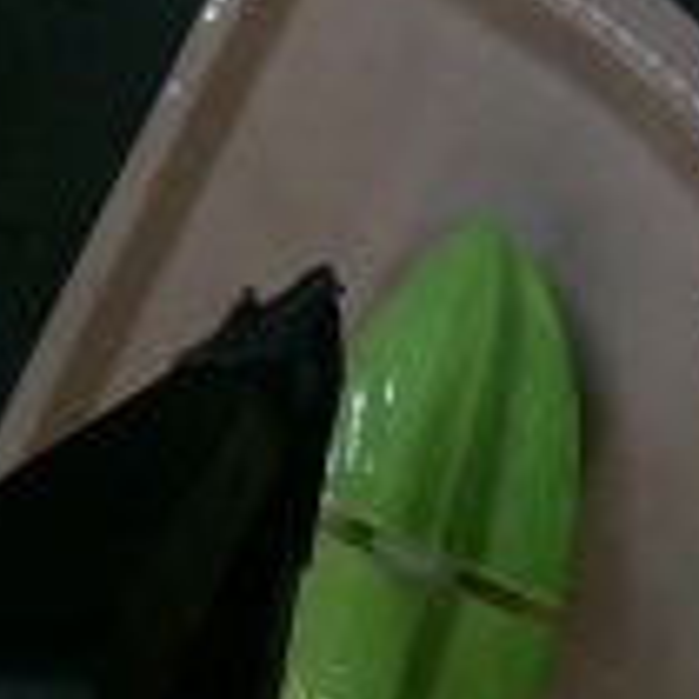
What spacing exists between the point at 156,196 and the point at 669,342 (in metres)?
0.097

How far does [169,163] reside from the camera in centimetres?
20.0

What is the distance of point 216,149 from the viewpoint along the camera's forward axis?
0.203 meters

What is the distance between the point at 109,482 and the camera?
0.095m

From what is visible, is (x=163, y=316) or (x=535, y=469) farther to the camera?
(x=163, y=316)

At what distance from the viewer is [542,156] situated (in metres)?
0.191

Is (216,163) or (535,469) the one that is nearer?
(535,469)

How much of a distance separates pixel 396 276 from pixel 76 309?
6.0 centimetres

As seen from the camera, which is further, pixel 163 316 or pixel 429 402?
pixel 163 316

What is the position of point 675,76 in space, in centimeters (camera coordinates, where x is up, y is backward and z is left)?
(3.6, -17.9, -5.8)

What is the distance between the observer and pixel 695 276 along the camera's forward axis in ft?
0.610

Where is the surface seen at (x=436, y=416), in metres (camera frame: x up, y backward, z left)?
(-0.008, -0.170, -0.014)

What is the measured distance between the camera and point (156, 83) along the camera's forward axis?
20.7 centimetres

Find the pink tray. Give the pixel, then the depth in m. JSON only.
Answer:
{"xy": [296, 63], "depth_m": 0.200}

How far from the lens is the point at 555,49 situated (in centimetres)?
18.7

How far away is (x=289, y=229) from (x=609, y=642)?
8.2cm

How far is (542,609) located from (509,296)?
0.039m

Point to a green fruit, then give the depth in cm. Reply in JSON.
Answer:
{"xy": [442, 595], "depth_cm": 16.8}

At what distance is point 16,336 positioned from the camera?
0.215m
